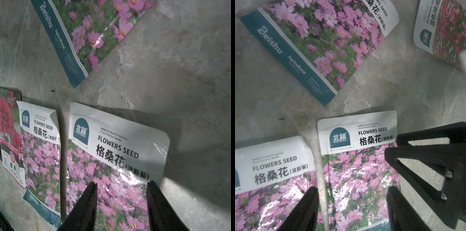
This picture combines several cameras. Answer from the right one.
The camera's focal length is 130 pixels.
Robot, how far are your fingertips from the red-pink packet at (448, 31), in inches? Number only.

11.4

